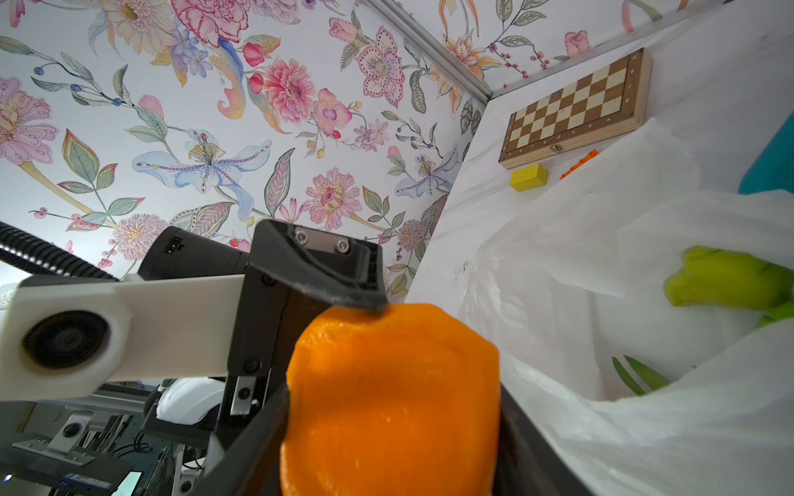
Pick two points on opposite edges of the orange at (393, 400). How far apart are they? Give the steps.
Real size ≈ 5.9 cm
Opposite edges: (290, 400), (499, 400)
Apparent size = 499 − 290 = 209 px
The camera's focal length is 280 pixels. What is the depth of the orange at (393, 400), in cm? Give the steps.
Distance from the camera = focal length × real size ÷ apparent size = 280 × 5.9 ÷ 209 = 7.9 cm
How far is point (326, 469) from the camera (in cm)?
6.9
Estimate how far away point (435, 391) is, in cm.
7.4
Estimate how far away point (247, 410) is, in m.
0.14
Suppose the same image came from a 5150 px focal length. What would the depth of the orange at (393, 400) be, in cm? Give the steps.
Distance from the camera = focal length × real size ÷ apparent size = 5150 × 5.9 ÷ 209 = 145.4 cm
